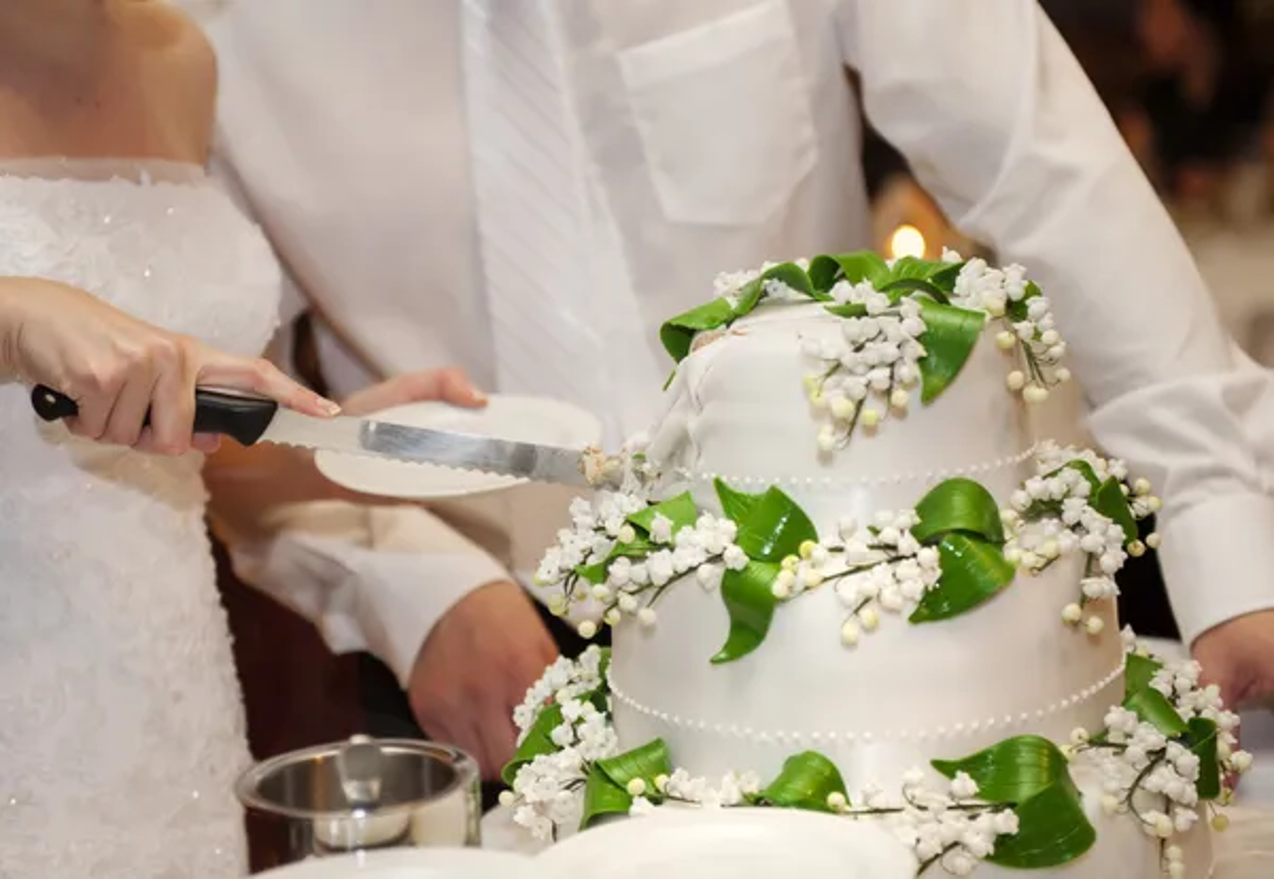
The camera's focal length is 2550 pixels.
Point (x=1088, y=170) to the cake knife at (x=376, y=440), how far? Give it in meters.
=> I'd say 0.63 metres.
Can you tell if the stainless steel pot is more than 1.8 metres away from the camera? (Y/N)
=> N
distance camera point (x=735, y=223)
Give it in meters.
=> 1.90 metres, roughly.
